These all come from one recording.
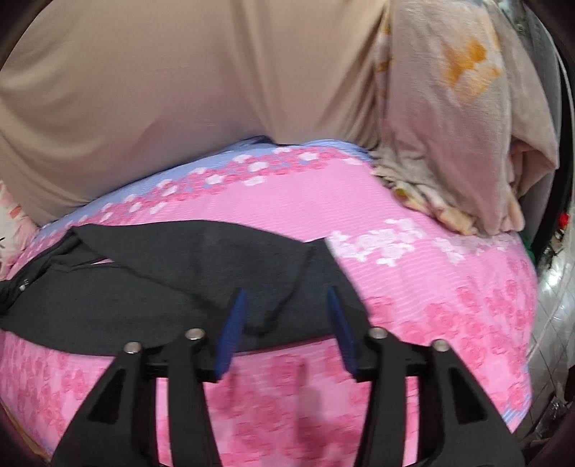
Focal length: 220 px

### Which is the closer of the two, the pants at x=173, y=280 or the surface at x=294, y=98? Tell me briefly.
The pants at x=173, y=280.

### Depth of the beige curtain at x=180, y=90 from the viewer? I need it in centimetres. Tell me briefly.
Roughly 34.8 centimeters.

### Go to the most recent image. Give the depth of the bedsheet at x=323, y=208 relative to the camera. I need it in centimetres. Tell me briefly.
About 30.7 centimeters from the camera.

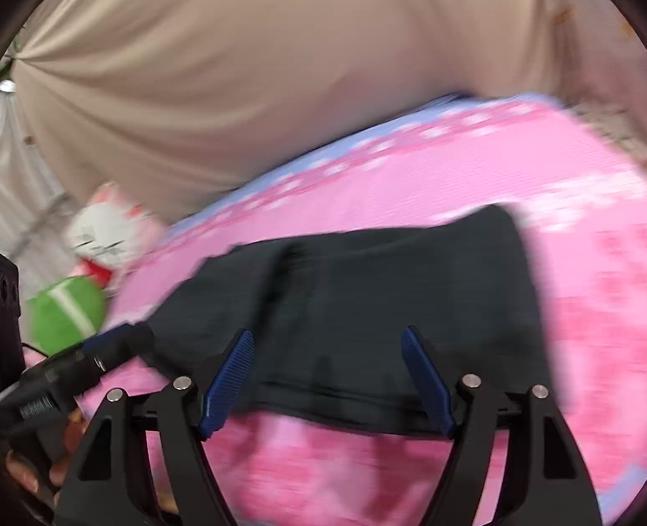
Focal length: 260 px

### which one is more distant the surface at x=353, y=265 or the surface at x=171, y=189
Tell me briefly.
My answer is the surface at x=171, y=189.

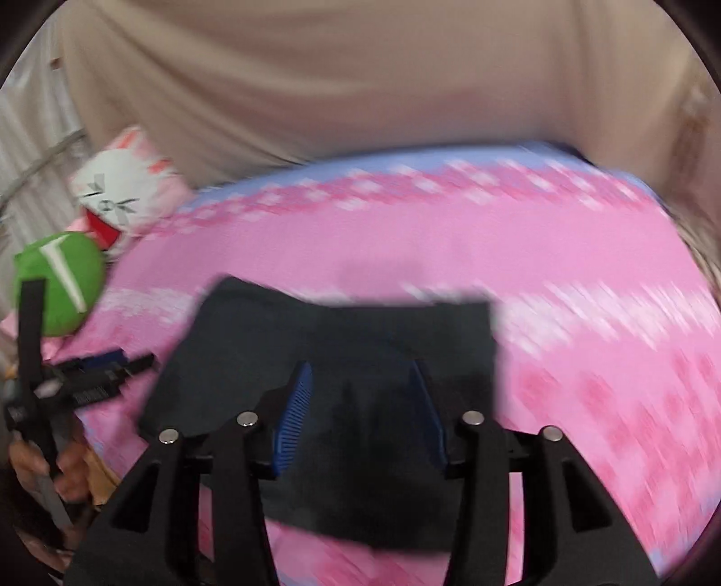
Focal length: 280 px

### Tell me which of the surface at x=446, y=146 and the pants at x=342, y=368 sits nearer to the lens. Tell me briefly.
Looks like the pants at x=342, y=368.

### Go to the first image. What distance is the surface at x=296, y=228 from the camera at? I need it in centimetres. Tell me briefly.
The camera is 28.1 centimeters from the surface at x=296, y=228.

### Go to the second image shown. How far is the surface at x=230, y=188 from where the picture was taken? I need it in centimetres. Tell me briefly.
Around 68.3 centimeters.

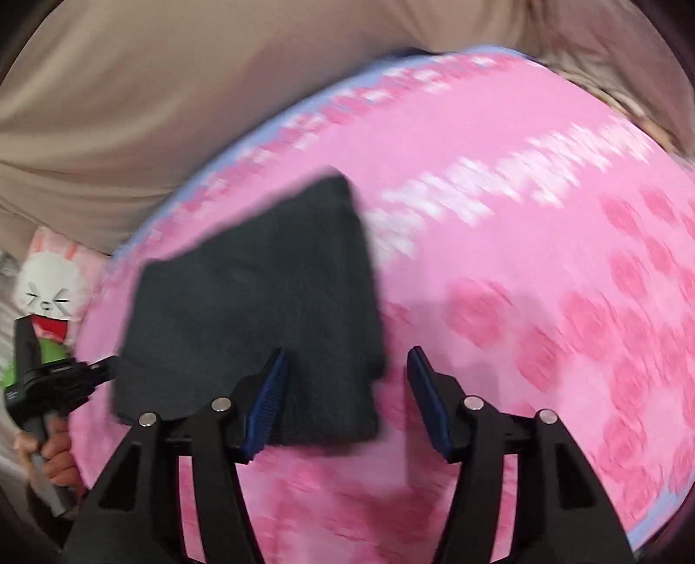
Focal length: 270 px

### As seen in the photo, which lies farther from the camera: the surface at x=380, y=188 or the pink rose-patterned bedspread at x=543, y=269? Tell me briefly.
The surface at x=380, y=188 sits farther back.

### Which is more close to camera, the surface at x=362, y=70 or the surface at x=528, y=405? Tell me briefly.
Pretty sure it's the surface at x=528, y=405.

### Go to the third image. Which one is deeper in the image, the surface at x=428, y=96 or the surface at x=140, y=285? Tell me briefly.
The surface at x=140, y=285 is the farther one.

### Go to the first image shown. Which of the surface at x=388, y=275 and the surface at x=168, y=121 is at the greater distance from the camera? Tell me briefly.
Farther: the surface at x=168, y=121

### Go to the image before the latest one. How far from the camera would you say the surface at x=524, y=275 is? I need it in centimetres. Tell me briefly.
Somewhere near 24.8 centimeters.

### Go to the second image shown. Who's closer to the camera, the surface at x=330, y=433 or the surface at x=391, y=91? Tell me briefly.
Going with the surface at x=330, y=433.

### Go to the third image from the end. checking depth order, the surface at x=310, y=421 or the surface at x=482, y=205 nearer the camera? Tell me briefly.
The surface at x=310, y=421 is closer to the camera.

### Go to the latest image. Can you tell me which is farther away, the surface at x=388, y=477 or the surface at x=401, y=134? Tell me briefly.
Farther: the surface at x=401, y=134

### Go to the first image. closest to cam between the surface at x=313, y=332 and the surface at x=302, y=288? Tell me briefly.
The surface at x=313, y=332, by the look of it.

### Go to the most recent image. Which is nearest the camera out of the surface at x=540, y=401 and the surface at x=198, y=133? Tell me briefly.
The surface at x=540, y=401.

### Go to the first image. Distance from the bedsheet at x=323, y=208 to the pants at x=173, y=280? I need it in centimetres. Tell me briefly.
21.9 centimeters or so.

